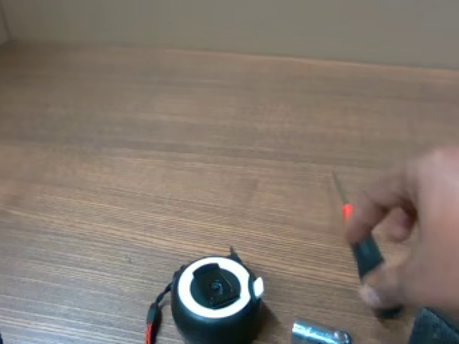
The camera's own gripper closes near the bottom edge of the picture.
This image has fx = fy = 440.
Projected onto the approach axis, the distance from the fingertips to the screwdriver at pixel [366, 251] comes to 169 mm.
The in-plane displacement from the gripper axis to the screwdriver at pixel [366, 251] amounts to 106 mm to the right and 103 mm down.
